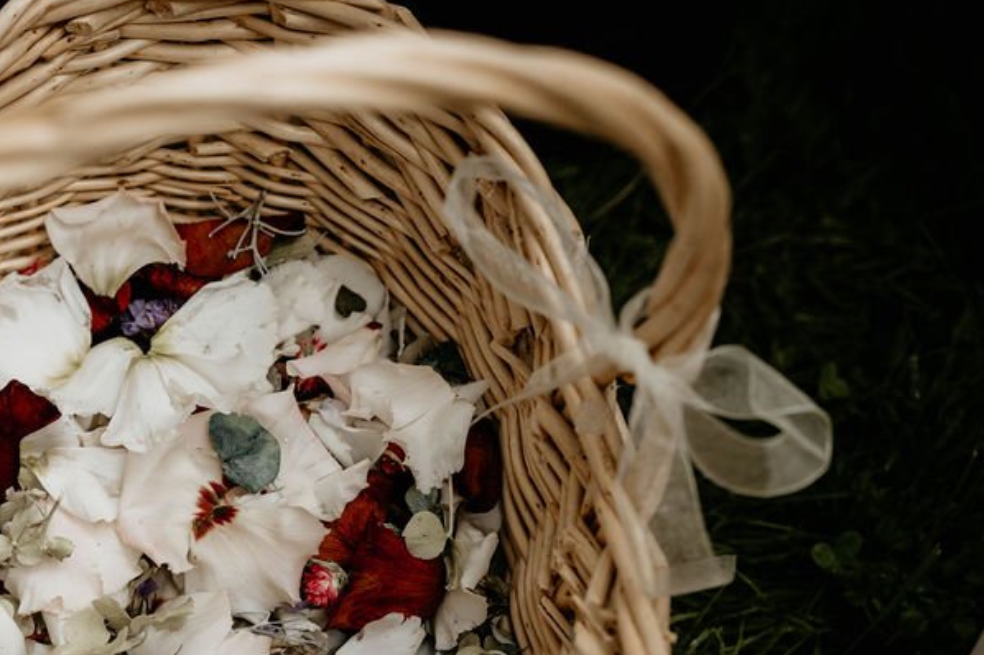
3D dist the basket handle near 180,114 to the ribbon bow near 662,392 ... 17.5 centimeters
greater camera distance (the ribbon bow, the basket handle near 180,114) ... The ribbon bow
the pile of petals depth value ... 71.6 centimeters
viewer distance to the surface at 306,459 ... 74.9 centimeters
